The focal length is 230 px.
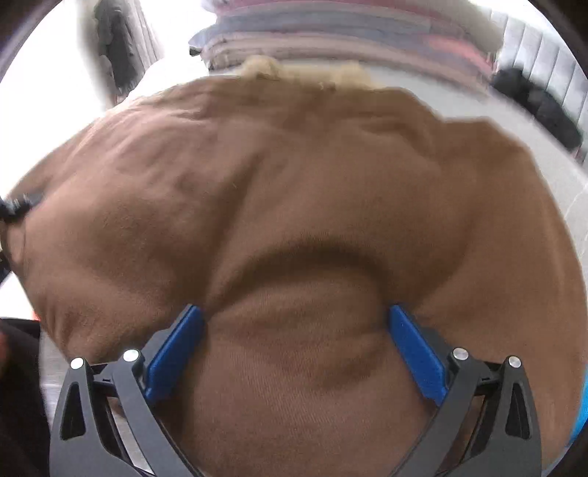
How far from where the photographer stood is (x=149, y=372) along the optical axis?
0.202 ft

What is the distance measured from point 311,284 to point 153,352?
83 mm

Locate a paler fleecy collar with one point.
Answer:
(294, 72)

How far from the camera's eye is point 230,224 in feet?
0.458

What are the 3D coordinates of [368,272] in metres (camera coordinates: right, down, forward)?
(0.040, 0.015, 0.122)

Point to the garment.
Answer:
(294, 191)

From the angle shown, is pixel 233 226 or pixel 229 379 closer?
pixel 229 379

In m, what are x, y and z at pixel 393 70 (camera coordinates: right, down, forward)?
(0.285, -0.512, 0.466)

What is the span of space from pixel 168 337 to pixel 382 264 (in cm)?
11.7

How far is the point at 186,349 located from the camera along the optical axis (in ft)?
0.298

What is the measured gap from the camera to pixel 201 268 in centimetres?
12.7

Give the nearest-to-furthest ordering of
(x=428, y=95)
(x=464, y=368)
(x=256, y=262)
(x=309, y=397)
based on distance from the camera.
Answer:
1. (x=464, y=368)
2. (x=309, y=397)
3. (x=256, y=262)
4. (x=428, y=95)

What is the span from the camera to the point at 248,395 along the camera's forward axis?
81 mm

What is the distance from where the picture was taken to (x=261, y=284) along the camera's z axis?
11.6 cm

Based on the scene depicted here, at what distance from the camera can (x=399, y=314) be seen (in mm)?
102

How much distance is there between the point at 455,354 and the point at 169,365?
0.383ft

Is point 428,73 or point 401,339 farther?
point 428,73

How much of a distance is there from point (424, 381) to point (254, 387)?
0.072m

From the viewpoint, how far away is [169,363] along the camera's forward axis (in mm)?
75
